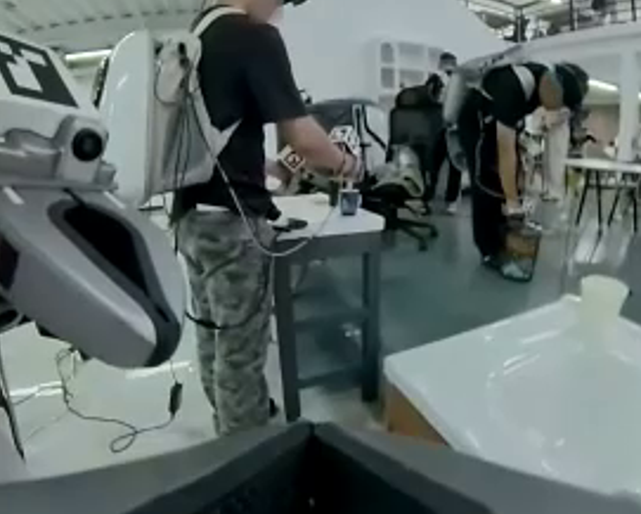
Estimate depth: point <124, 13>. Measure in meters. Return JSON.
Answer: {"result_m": 3.493}
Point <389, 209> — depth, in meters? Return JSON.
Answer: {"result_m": 2.564}
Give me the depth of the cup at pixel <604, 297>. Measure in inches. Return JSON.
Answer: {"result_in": 17.8}
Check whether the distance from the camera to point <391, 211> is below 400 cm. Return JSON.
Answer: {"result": true}
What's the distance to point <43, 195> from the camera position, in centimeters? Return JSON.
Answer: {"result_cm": 14.1}
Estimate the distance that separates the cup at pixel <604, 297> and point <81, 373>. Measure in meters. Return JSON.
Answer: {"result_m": 2.055}
